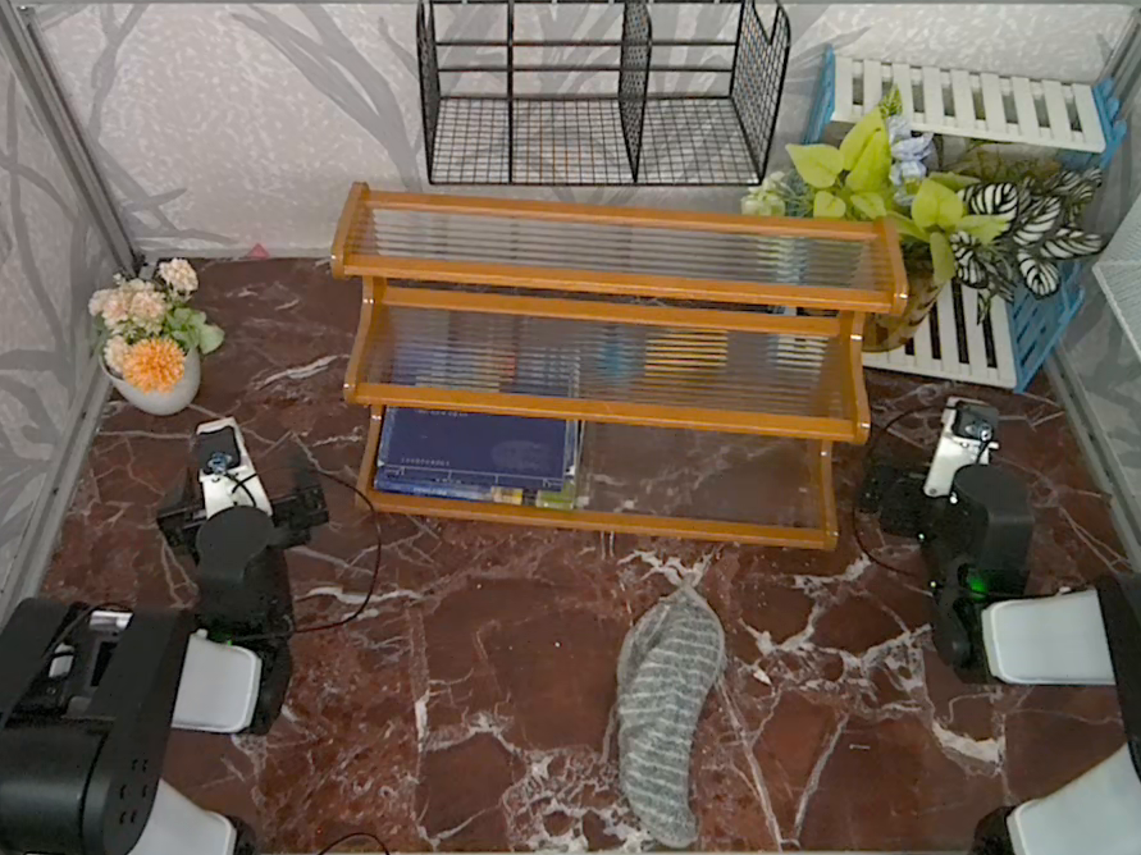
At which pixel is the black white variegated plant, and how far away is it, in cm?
(1040, 201), 91.3 cm
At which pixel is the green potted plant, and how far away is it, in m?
(877, 168), 0.943 m
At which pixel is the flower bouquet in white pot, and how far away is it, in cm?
(150, 334), 99.9 cm
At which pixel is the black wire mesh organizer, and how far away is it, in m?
(575, 74), 1.073 m
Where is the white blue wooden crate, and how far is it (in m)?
(1000, 335), 1.133 m
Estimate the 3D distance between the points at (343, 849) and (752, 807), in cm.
35.0
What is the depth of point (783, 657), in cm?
89.8
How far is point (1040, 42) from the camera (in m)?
1.044
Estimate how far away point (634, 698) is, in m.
0.807
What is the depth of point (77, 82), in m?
1.067
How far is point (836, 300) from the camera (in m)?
0.793
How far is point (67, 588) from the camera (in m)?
0.943
